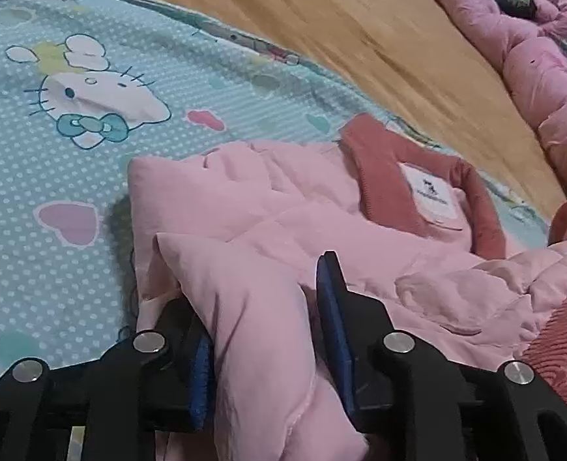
> What's the camera depth reading for pixel (368, 185) (cm)? Number only.
30.0
> Could you check if pixel (229, 137) is closer to the camera than 13 cm?
No.
> quick q: pixel (369, 57) under 100 cm from the cam?
Yes.
> Range to pixel (524, 66) (cm)? Number only.
102.4
